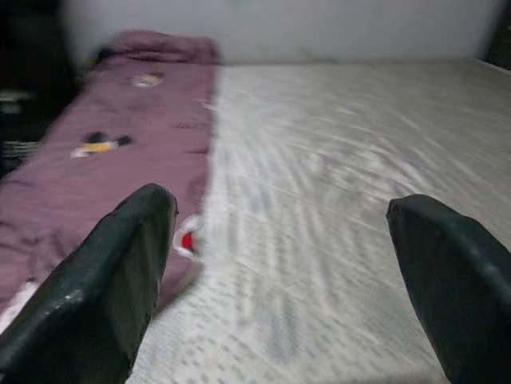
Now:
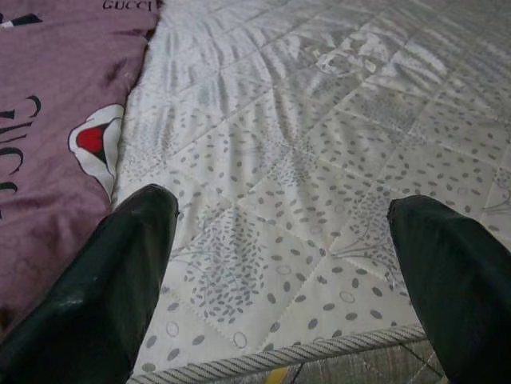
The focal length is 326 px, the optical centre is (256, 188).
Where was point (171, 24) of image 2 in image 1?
[222, 141]
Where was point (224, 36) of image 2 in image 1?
[262, 152]
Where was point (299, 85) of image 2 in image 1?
[318, 196]
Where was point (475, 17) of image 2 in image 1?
[450, 137]
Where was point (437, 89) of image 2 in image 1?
hidden
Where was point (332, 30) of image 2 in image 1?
[342, 148]
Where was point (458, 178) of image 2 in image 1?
hidden
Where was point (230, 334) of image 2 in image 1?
[287, 374]
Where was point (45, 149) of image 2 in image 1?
hidden
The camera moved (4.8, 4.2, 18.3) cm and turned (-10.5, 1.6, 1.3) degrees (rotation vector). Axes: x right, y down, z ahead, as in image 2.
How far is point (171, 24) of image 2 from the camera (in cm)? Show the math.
In image 1: (222, 141)
Lens distortion: small
Corrected for the turn = (222, 141) rotated by (10.5, -1.6, -1.3) degrees = (209, 78)
Shift in y = 78 - 24 = 54 px
Pixels from centre = 78 - 188 = -110 px
Depth = (focal length × move down - pixels from centre × move ahead) / shift = (326 × 4.2 - (-110) × 18.3) / 54 = (1369.2 - (-2013)) / 54 = 3382.2 / 54 = 62.6 cm
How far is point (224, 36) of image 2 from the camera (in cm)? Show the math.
In image 1: (262, 152)
Lens distortion: small
Corrected for the turn = (262, 152) rotated by (10.5, -1.6, -1.3) degrees = (251, 90)
Shift in y = 90 - 36 = 54 px
Pixels from centre = 90 - 188 = -98 px
Depth = (focal length × move down - pixels from centre × move ahead) / shift = (326 × 4.2 - (-98) × 18.3) / 54 = (1369.2 - (-1793.4)) / 54 = 3162.6 / 54 = 58.6 cm
